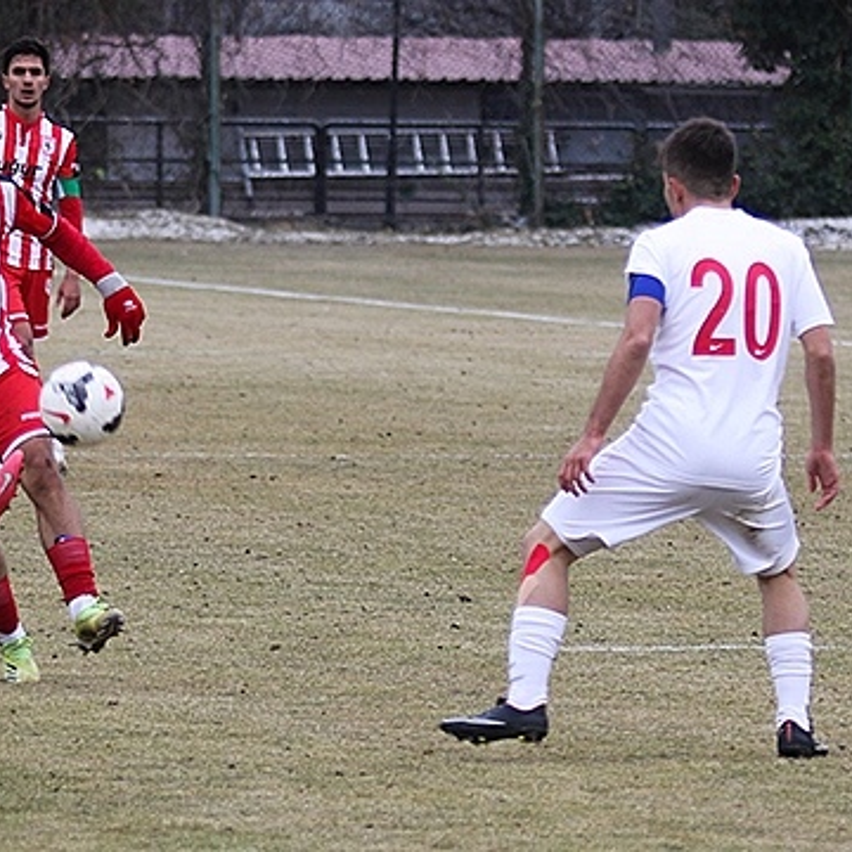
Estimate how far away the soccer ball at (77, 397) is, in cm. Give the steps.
Edge pixels: (83, 360), (83, 446)
Actual size ≈ 26.6 cm
Size in the image = 446 - 360 = 86 px
Focal length ≈ 5850 px
Distance from the camera = focal length · actual size / size in the image = 5850 · 26.6 / 86 = 1809.4 cm
